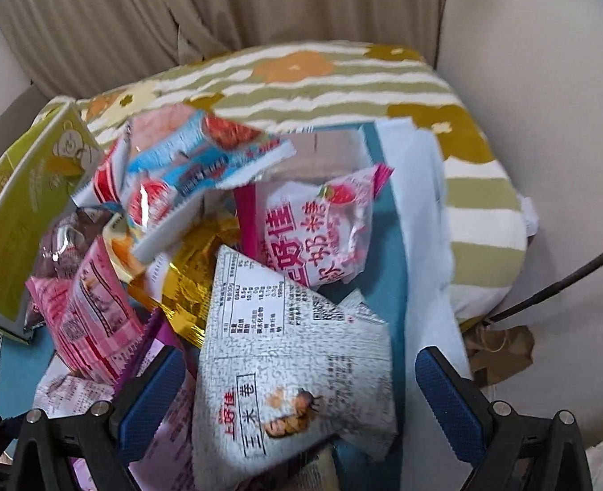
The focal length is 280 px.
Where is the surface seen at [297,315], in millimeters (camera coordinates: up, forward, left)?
(-31, 119, 2)

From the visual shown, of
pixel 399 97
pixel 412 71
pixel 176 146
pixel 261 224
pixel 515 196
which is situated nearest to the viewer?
pixel 176 146

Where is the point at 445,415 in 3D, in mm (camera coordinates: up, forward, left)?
(-57, 71, -51)

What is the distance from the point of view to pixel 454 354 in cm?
11.0

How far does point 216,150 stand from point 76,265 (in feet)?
0.501

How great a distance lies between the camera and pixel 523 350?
479mm

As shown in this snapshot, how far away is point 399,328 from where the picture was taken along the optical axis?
16.7 centimetres

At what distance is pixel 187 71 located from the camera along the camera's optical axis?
2.986 ft

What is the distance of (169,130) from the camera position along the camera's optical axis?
0.128m

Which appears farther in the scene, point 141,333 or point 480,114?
point 480,114

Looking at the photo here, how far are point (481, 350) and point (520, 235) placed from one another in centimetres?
28.1

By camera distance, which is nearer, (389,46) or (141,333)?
(141,333)

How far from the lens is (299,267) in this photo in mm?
155

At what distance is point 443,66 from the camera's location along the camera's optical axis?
0.869 metres

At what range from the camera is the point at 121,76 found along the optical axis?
101.5 centimetres

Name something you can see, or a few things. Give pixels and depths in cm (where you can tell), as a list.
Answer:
- red-and-blue packet (191, 163): 12.8 cm
- white corn-roll packet (293, 368)
- pink strawberry candy bag (320, 230): 15.6 cm
- gold foil wrapper (191, 288): 14.3 cm
- striped flowered cushion (342, 87): 67.9 cm

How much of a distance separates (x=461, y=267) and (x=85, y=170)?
1.923 feet

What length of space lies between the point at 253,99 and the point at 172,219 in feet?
2.303
